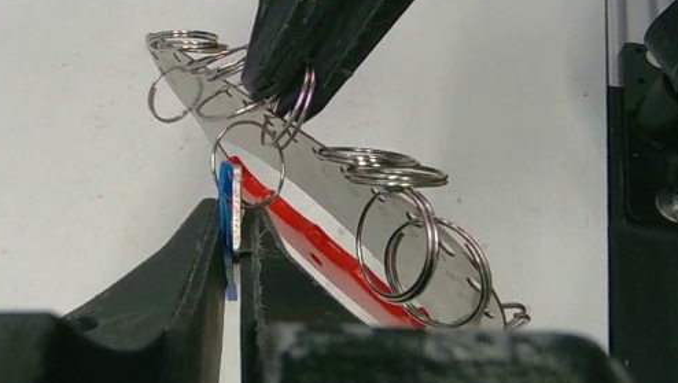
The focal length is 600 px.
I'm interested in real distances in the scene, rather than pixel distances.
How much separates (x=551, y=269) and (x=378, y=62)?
0.820 feet

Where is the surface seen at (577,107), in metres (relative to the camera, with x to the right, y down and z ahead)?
(0.218, -0.079, 0.580)

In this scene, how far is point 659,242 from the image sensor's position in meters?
0.512

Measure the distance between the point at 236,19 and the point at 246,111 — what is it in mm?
516

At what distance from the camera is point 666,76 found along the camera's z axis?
0.509m

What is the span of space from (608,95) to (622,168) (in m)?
0.082

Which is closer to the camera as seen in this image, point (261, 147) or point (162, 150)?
point (261, 147)

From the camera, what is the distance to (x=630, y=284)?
19.41 inches

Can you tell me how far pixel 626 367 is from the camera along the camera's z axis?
1.520 feet

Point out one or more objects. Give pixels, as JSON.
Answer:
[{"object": "blue-headed key", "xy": [227, 187]}]

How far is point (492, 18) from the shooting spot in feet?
2.084

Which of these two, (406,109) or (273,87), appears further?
(406,109)

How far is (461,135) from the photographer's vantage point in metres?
0.559

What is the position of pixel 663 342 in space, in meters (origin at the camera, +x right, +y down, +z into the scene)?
(0.232, 0.108, 0.473)

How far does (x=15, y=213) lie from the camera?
0.500 metres

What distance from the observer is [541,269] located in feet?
1.635

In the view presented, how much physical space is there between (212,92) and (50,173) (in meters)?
0.434
